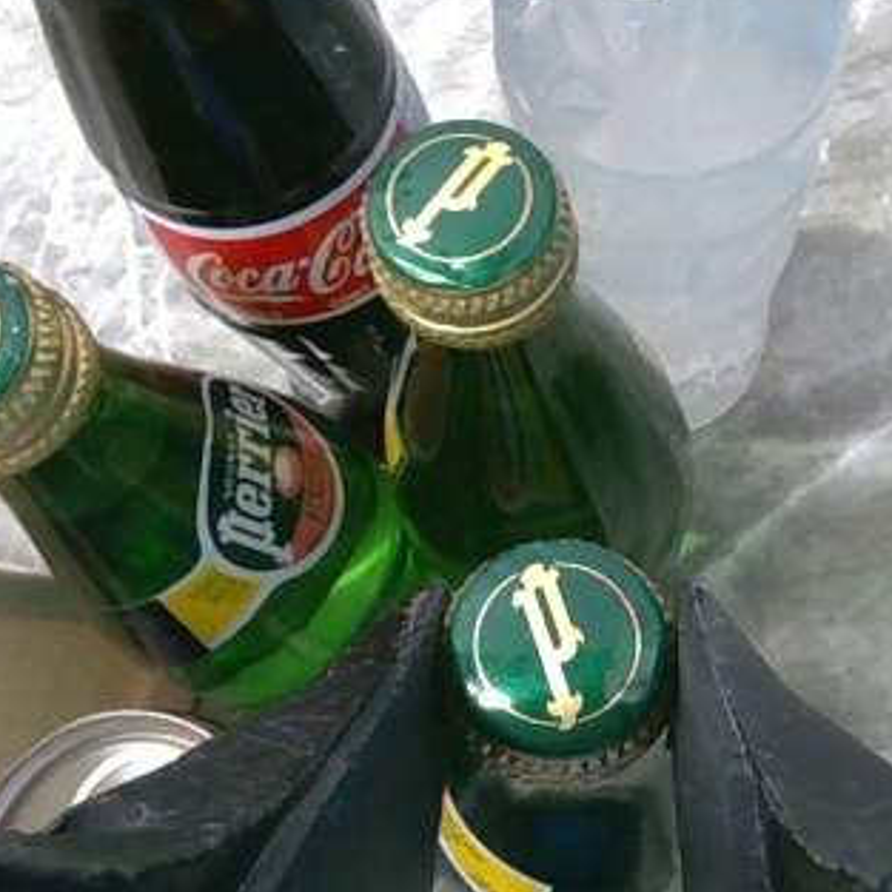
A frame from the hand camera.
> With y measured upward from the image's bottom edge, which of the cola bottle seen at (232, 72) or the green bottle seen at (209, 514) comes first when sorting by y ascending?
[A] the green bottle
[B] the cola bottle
A
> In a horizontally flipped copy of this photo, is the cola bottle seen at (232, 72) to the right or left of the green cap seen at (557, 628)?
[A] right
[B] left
A
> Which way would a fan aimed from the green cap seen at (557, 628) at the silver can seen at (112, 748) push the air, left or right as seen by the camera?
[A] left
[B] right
A
